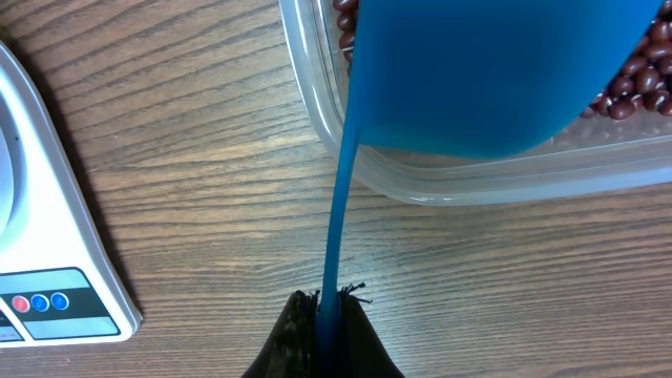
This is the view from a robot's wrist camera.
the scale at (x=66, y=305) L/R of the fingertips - Left
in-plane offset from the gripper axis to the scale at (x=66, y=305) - 16.3 cm to the left / 8.0 cm down
